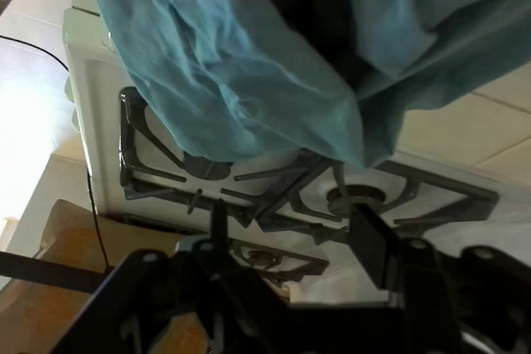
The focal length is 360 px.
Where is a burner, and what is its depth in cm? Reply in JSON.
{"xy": [366, 194], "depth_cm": 48.6}
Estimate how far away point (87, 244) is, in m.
0.624
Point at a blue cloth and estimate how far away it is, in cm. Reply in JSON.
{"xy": [256, 90], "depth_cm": 19.9}
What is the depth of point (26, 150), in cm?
236.9
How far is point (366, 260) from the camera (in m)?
0.147
